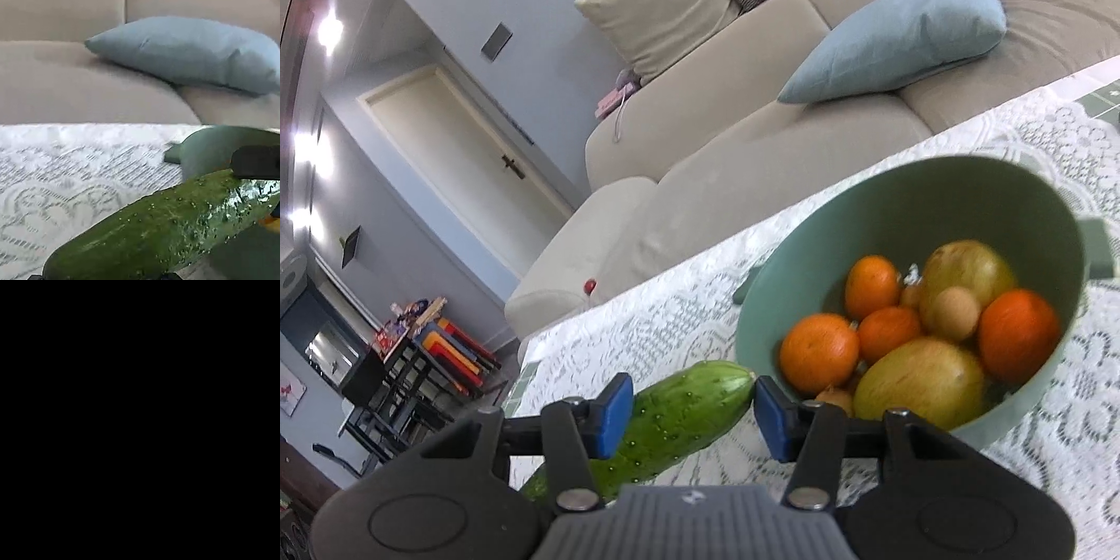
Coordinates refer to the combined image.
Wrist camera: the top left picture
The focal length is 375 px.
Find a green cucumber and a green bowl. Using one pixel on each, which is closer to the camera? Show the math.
Green cucumber: at (166, 234), depth ≈ 14.6 cm
Green bowl: at (270, 268), depth ≈ 25.5 cm
Comparison: 14.6 < 25.5
Closer: green cucumber
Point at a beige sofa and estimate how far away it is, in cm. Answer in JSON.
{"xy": [5, 79], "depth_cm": 69.2}
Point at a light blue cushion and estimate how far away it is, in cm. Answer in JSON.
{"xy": [196, 54], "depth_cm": 73.9}
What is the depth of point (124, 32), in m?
0.778
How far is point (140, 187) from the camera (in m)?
0.417
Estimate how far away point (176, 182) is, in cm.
43.6
